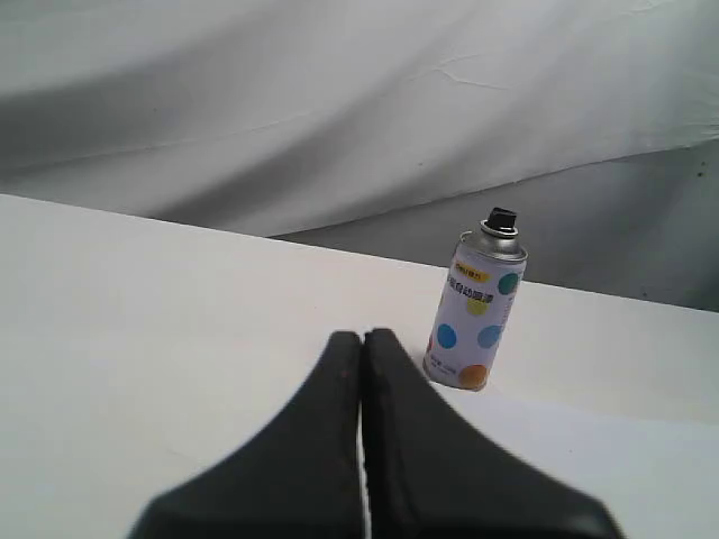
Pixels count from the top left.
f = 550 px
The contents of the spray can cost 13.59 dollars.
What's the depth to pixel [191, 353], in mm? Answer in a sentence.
It's about 474 mm away.
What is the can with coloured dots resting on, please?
A white tabletop
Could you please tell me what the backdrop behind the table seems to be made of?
It seems to be made of a light, wrinkled fabric or sheet.
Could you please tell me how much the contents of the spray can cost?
13.59 dollars
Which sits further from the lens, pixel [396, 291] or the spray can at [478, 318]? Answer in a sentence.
Pixel [396, 291], it's more distant.
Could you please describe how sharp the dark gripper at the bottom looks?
The dark gripper at the bottom looks blurry and out of focus.
